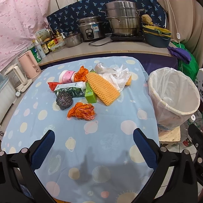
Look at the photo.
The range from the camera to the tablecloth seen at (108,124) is 0.276 m.
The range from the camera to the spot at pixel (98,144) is 0.242 m.
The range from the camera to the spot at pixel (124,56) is 0.549 m.
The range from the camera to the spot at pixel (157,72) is 0.362 m.
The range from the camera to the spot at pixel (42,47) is 0.786 m.
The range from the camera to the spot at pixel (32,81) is 0.615 m.
